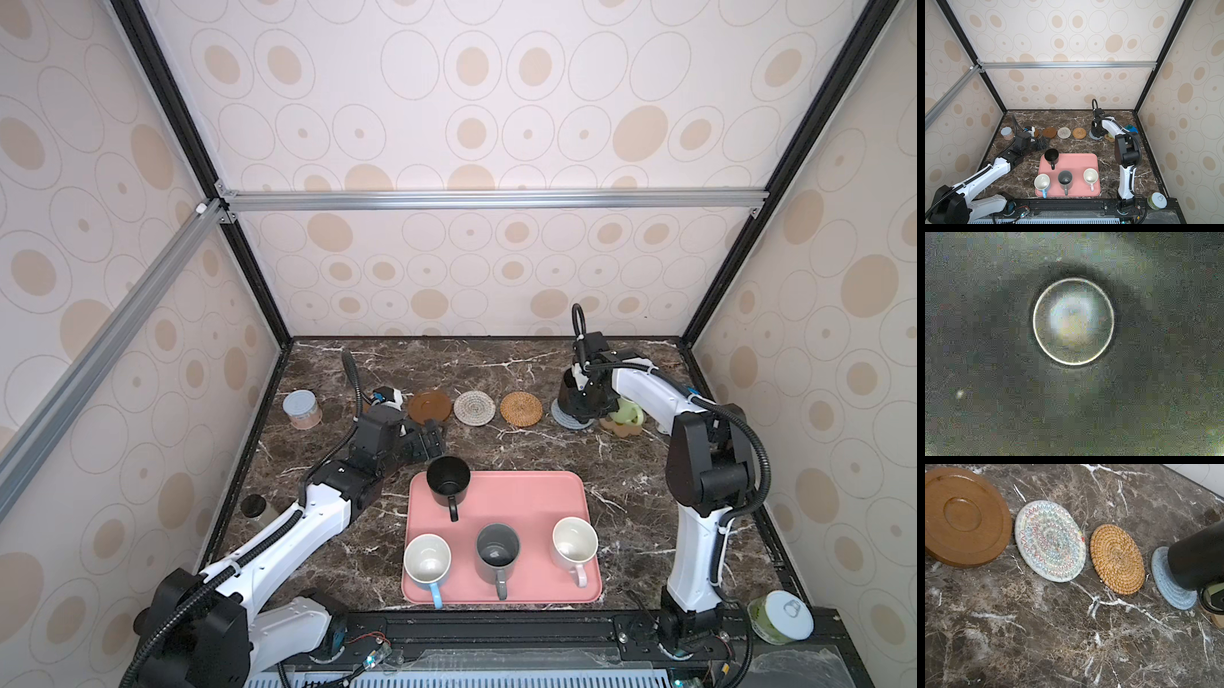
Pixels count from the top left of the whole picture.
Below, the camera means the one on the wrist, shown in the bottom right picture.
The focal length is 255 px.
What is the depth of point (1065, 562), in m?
0.33
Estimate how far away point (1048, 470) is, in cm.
37.6
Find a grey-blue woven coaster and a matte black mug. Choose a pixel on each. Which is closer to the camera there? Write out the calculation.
Grey-blue woven coaster: pixel (1169, 589), depth ≈ 41.7 cm
Matte black mug: pixel (1209, 557), depth ≈ 36.1 cm
Compare the depths: 36.1 < 41.7
Closer to the camera: matte black mug
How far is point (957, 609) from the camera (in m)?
0.25
